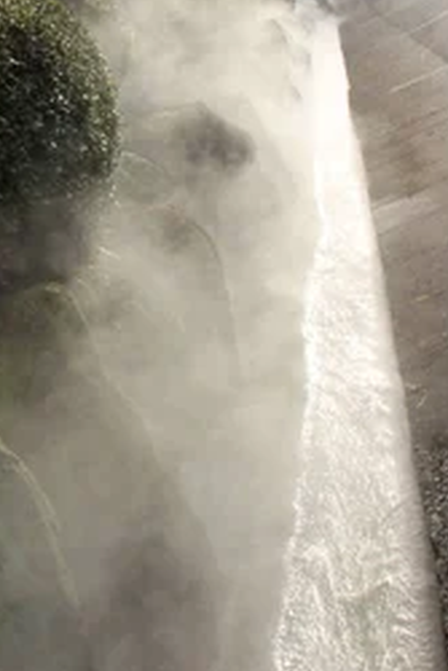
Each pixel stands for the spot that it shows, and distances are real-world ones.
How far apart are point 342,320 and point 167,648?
252 centimetres

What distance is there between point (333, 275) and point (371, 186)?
74.8 inches

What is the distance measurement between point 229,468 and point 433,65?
8.26m

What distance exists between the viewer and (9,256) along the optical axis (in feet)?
13.0

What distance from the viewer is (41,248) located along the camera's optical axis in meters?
4.21

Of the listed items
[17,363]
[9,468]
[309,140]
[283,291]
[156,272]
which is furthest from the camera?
[309,140]

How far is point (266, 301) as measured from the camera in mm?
6171

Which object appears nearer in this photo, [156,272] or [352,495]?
[352,495]

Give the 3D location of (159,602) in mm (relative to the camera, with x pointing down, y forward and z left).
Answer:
(823, 3588, 209)

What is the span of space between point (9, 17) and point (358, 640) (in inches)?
108

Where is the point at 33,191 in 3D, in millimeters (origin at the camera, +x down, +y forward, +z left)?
(-544, 4114, 725)

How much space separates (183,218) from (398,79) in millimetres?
7097

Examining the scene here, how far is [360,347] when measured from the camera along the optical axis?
5369mm

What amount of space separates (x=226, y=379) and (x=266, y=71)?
19.5 feet

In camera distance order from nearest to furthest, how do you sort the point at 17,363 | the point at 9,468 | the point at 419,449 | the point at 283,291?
1. the point at 9,468
2. the point at 17,363
3. the point at 419,449
4. the point at 283,291

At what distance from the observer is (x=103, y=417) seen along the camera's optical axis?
11.9 feet

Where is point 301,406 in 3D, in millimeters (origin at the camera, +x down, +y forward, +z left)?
(297, 4913, -331)

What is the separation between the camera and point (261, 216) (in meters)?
7.40

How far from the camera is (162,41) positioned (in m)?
8.89

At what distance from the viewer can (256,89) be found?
9.73 meters

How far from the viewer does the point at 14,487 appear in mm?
2963

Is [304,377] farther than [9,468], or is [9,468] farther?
[304,377]

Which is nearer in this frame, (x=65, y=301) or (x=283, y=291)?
(x=65, y=301)
